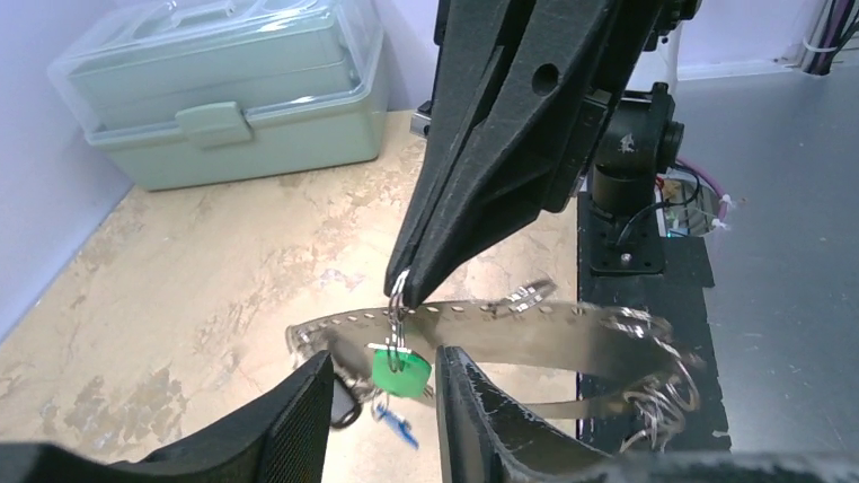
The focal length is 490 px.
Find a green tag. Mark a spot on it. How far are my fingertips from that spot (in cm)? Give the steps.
Where the fingertips would meet: at (390, 354), depth ≈ 14.8 cm
Green tag: at (404, 383), depth ≈ 15.9 cm
Ahead = object depth − fingertip depth = 15.9 − 14.8 = 1.1 cm
Right of the fingertips ≈ 0.4 cm
Down from the fingertips ≈ 1.1 cm
Distance = √(ahead² + right² + down²) = √(1.1² + 0.4² + 1.1²) = 1.6 cm
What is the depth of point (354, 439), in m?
0.437
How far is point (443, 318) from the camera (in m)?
0.163
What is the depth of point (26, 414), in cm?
53.2
